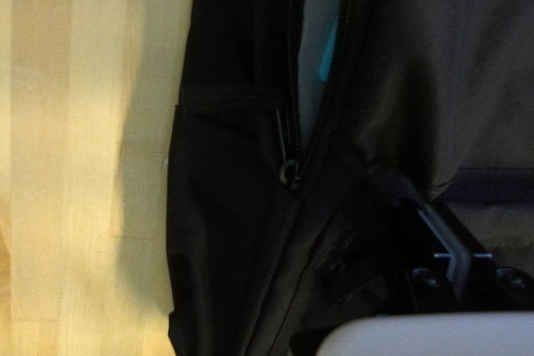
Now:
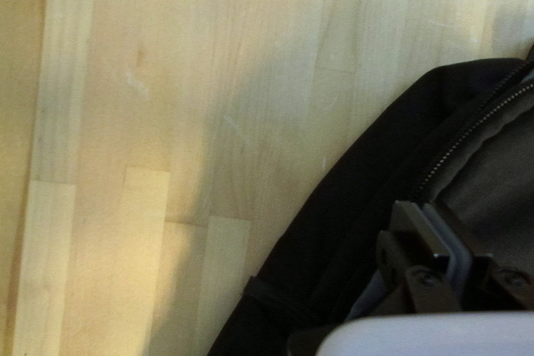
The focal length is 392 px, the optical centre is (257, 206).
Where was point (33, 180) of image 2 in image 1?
out of view
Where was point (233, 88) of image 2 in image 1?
out of view
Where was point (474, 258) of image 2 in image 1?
on the gripper
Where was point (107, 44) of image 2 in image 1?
out of view
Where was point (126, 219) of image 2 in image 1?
out of view
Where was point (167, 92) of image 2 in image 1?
out of view
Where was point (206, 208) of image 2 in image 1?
out of view
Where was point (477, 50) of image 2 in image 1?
out of view
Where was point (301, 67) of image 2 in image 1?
out of view
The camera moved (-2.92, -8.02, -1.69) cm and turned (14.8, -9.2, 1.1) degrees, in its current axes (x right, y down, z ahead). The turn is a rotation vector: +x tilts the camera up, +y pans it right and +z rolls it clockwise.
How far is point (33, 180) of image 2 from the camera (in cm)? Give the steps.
In image 1: out of view, so can't triangulate
Depth by eye ≈ 25.4 cm
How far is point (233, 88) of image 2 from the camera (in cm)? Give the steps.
In image 1: out of view, so can't triangulate
Depth by eye ≈ 26.6 cm
